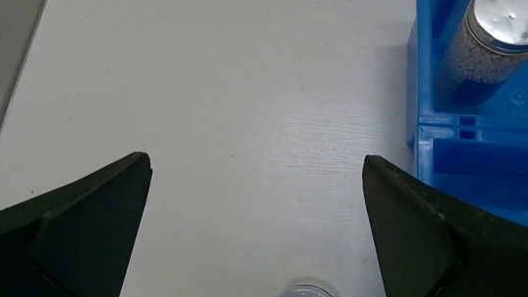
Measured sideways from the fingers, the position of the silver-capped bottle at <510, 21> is seventeen centimetres right.
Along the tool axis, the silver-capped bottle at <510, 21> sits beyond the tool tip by fourteen centimetres.
